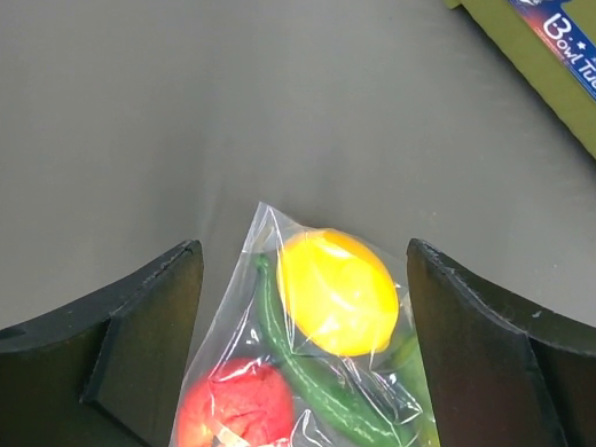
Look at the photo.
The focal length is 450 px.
the yellow lemon at pixel (336, 289) range from camera	26.2 cm.
the red fruit at pixel (240, 405) / the yellow lemon at pixel (336, 289) distance	8.5 cm.
the red fruit at pixel (240, 405) distance from viewpoint	25.3 cm.
gripper opening for the yellow lemon at pixel (336, 289)	6.7 cm.
